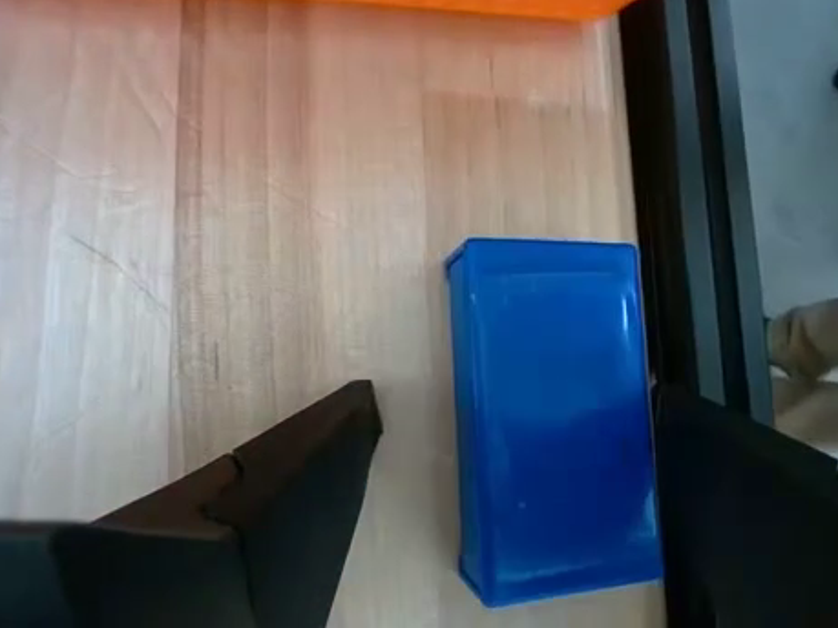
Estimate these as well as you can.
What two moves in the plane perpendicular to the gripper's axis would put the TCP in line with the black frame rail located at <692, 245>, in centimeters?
4.1 centimetres to the right and 2.4 centimetres up
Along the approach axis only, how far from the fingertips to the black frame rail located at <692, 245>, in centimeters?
about 2.8 centimetres
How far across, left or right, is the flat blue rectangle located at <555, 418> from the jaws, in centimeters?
0.7 centimetres to the right
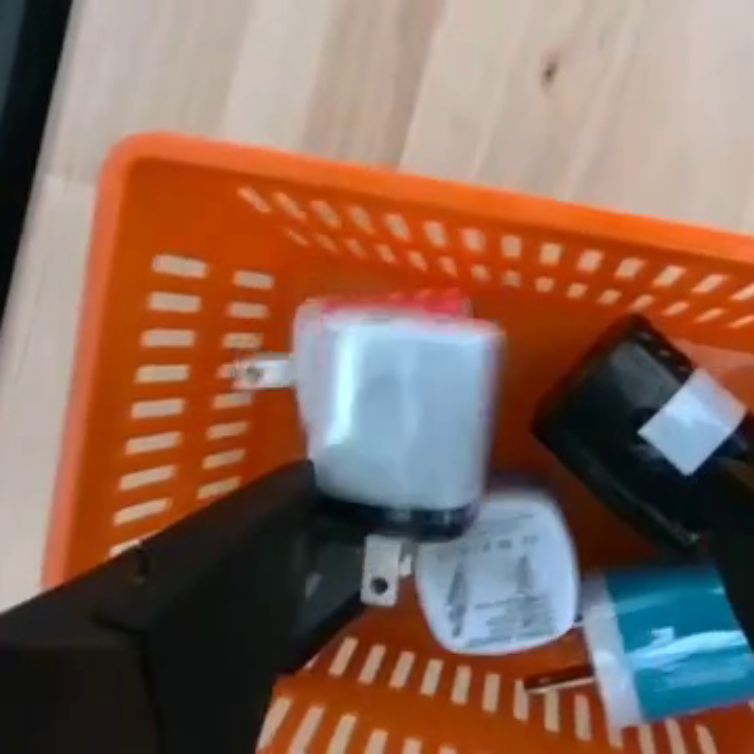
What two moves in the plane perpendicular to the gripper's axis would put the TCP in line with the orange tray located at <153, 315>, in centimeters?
6.5 centimetres to the left and 2.2 centimetres up
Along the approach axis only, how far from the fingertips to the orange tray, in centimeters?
about 2.3 centimetres
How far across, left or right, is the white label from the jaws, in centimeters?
3.4 centimetres to the right
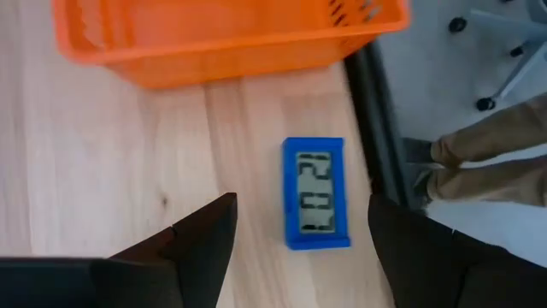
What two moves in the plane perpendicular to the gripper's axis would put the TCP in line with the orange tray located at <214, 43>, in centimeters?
3.8 centimetres to the left and 6.1 centimetres up
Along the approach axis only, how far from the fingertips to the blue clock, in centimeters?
about 5.1 centimetres
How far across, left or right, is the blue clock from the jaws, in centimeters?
1.4 centimetres to the right
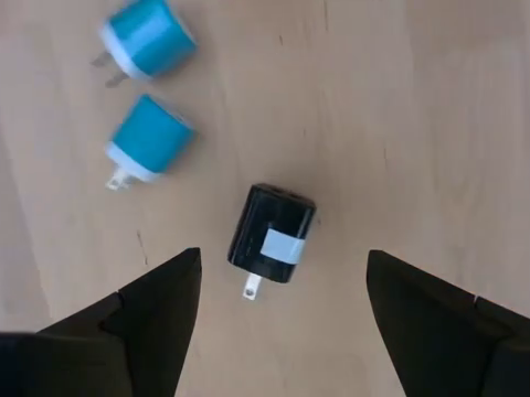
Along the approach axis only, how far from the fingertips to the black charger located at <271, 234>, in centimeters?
about 5.1 centimetres
